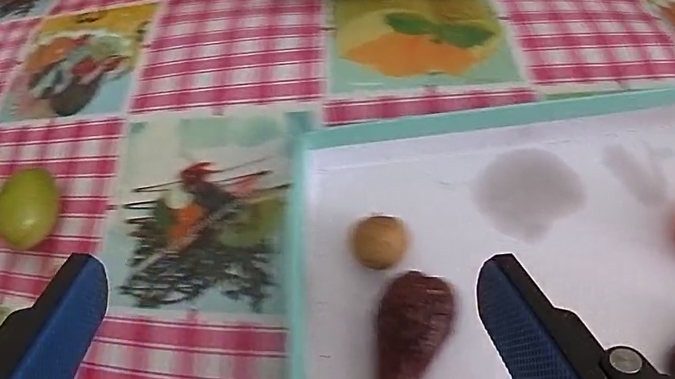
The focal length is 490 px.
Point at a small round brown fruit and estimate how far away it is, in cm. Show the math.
Location: (381, 240)
Opposite edges: (351, 242), (408, 242)
Size in pixels = 408 - 351 = 57 px
Physical size: about 2.5 cm
Depth = focal length * physical size / size in pixels = 490 * 2.5 / 57 = 21.5 cm
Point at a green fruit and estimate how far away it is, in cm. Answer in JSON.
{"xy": [27, 201], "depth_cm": 23.9}
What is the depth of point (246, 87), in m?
0.291
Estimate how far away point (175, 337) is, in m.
0.212
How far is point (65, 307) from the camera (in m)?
0.086
